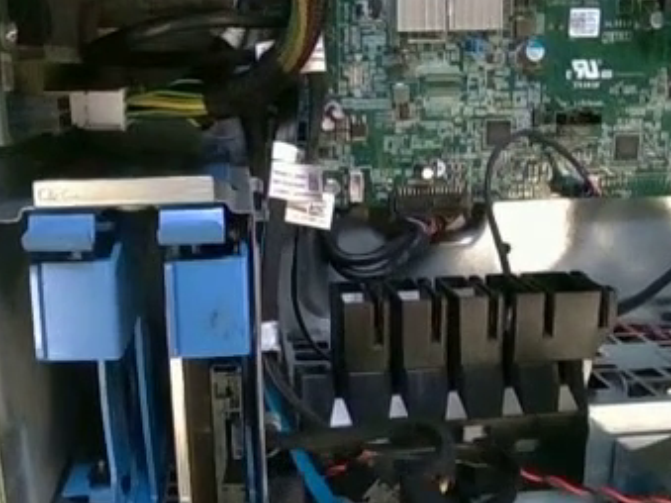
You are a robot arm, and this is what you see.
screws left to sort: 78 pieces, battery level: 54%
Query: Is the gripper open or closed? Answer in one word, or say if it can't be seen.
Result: Unseen
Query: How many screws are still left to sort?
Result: There are 78 screws left to sort.
Query: The spot near (220, 442) is less than 9.1 centimeters from camera, true? (Y/N)
Result: N
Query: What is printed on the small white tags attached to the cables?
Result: Small dark print
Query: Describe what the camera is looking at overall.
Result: The view shows the inside of a computer, with a green circuit board at the top right and bundles of cables running through the middle. Two blue plastic parts sit in a metal bay on the left, and a row of black plastic pieces is at the lower centre. Blue and red wires are visible near the bottom.
Query: For the log: distance between the spot near (220, 442) and the surface at (664, 183)? A rough figure will do.
Result: 24 centimeters
Query: For this image, determine the depth of the surface at (620, 458). A rough figure will do.
Result: 29 centimeters
